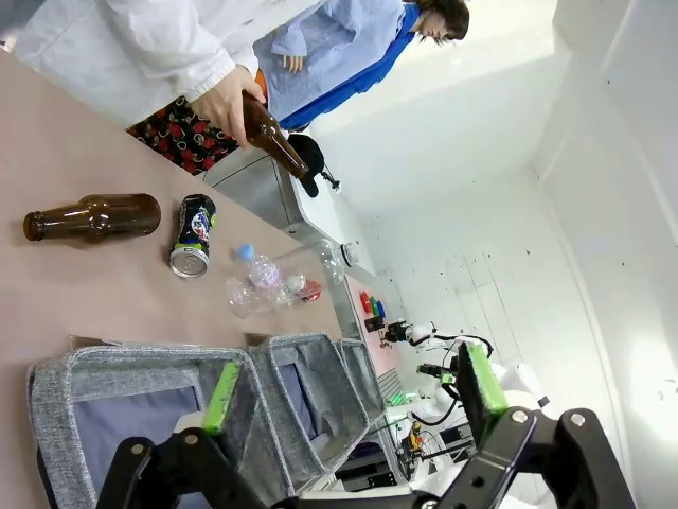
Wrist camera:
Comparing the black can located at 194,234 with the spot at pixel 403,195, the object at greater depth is the spot at pixel 403,195.
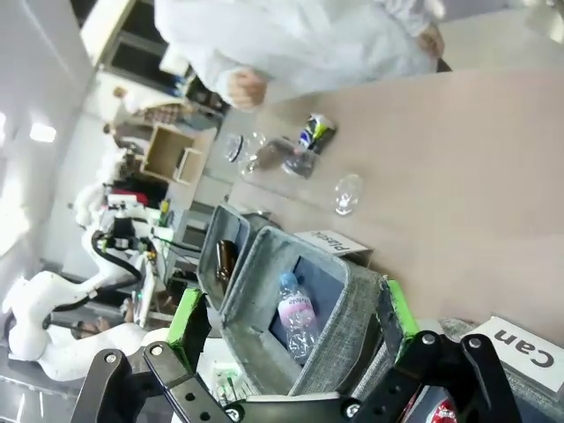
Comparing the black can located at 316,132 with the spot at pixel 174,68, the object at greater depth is the spot at pixel 174,68.
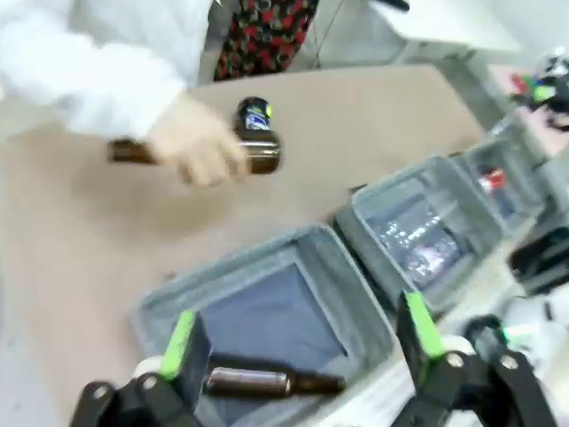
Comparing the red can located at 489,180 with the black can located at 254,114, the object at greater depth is the red can.
